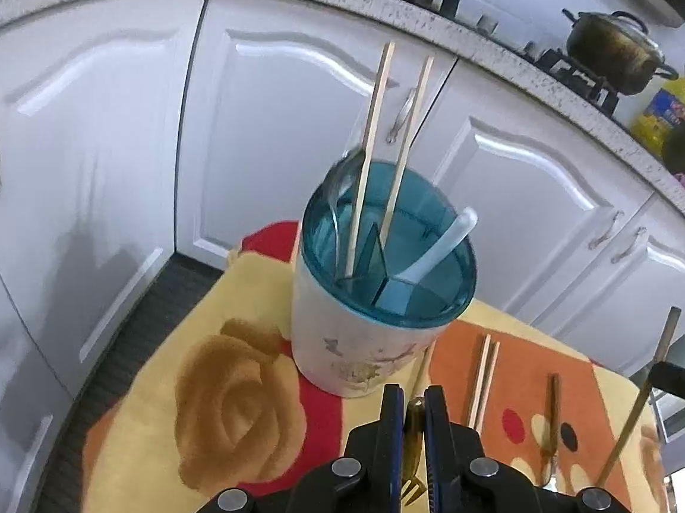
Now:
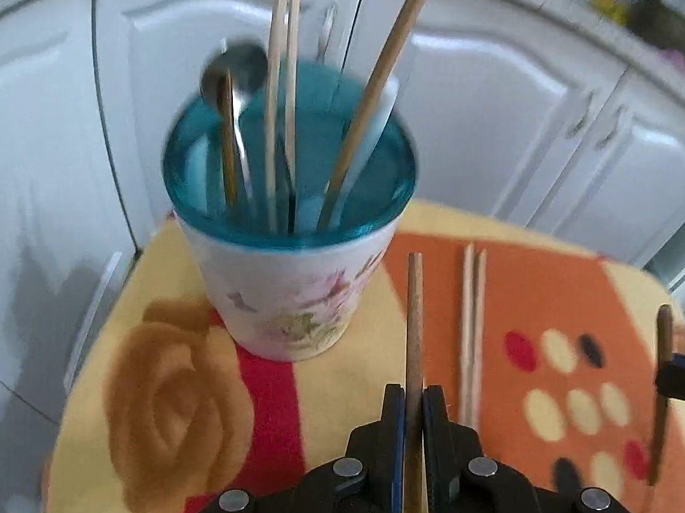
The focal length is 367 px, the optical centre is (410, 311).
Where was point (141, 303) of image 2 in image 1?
[220, 317]
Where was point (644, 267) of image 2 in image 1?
[634, 374]
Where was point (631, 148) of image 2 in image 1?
[642, 265]
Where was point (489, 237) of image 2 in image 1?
[503, 331]
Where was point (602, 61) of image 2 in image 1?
[632, 185]
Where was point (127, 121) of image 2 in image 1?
[203, 132]
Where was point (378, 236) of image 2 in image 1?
[439, 328]
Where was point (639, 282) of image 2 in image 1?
[619, 386]
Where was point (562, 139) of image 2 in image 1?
[583, 250]
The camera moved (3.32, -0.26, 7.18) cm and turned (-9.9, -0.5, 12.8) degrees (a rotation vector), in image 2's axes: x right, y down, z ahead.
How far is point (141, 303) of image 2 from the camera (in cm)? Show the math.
In image 1: (220, 317)
Lens distortion: too large to triangulate
Depth by eye ≈ 20.9 cm
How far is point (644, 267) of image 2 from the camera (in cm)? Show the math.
In image 1: (634, 374)
Lens distortion: too large to triangulate
Depth by eye ≈ 93.0 cm
